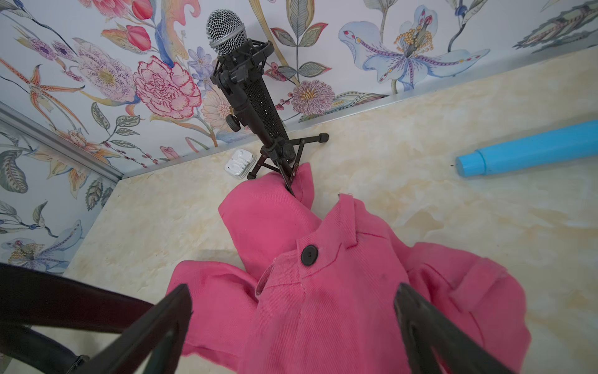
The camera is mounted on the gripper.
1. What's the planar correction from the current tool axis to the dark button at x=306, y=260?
right: 1.2 cm and down: 6.2 cm
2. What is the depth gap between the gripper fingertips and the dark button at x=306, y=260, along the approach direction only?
~8.1 cm
